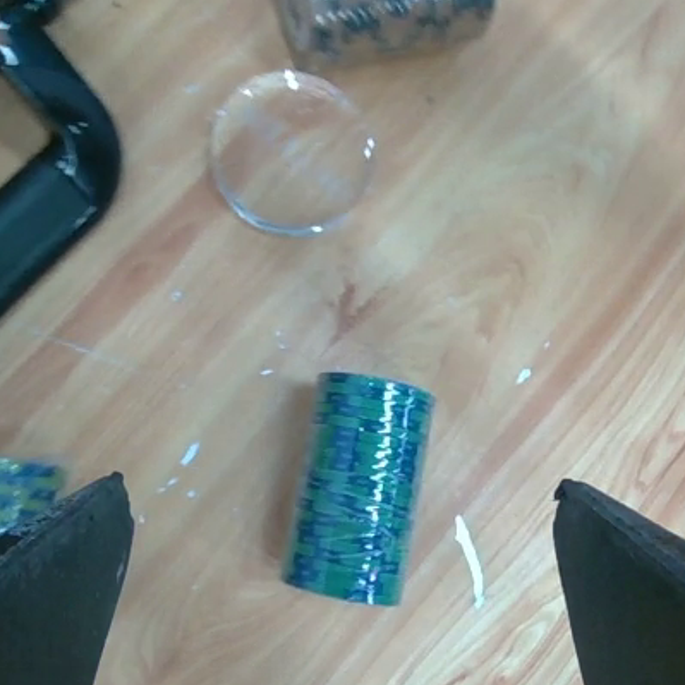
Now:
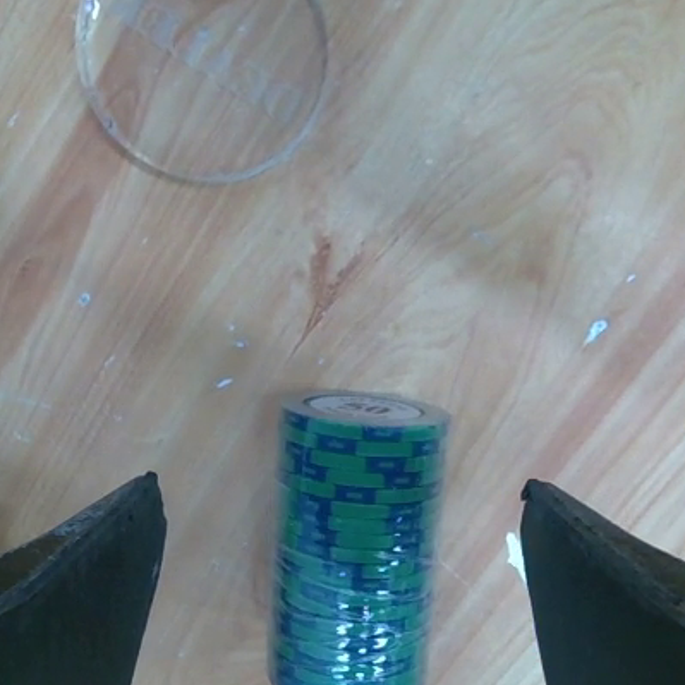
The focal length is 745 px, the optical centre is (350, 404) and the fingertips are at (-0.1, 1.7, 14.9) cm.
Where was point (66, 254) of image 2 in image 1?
[169, 263]
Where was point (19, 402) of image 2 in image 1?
[110, 363]
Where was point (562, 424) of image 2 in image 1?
[500, 436]
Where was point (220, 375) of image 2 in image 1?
[264, 365]
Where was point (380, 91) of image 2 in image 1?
[398, 199]
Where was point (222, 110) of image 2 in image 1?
[297, 190]
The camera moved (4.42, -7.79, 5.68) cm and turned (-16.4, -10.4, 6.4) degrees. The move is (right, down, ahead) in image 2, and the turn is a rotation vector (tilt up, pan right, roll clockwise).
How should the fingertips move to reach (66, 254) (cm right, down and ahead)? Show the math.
In image 1: (169, 263)
Lens distortion: small
Corrected for the turn = (169, 263) rotated by (16.4, 10.4, -6.4) degrees = (270, 47)
Parallax in y = 47 − 254 = -207 px
Pixels from centre = 47 − 404 = -357 px
Depth = (focal length × move down − pixels from centre × move ahead) / parallax = (745 × (-7.79) − (-357) × 5.68) / (-207) = (-5803.55 − (-2027.76)) / (-207) = -3775.79 / (-207) = 18.2 cm
Right of the camera = (x − centre x) × depth / focal length = (66 − 350) × 18.2 / 745 = -6.9 cm
Down from the camera = (y − centre y) × depth / focal length = (254 − 404) × 18.2 / 745 = -3.7 cm
From the fingertips = (right, down, depth) − fingertips = (-6.9, -3.7, 18.2) − (-0.1, 1.7, 14.9) = (-6.8, -5.4, 3.3) cm
Between the fingers? no
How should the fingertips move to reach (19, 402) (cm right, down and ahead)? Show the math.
In image 1: (110, 363)
Lens distortion: small
Corrected for the turn = (110, 363) rotated by (16.4, 10.4, -6.4) degrees = (229, 167)
Parallax in y = 167 − 402 = -235 px
Pixels from centre = 167 − 404 = -237 px
Depth = (focal length × move down − pixels from centre × move ahead) / parallax = (745 × (-7.79) − (-237) × 5.68) / (-235) = (-5803.55 − (-1346.16)) / (-235) = -4457.39 / (-235) = 19.0 cm
Right of the camera = (x − centre x) × depth / focal length = (19 − 350) × 19.0 / 745 = -8.4 cm
Down from the camera = (y − centre y) × depth / focal length = (402 − 404) × 19.0 / 745 = -0.1 cm
From the fingertips = (right, down, depth) − fingertips = (-8.4, -0.1, 19.0) − (-0.1, 1.7, 14.9) = (-8.3, -1.8, 4.1) cm
Between the fingers? no
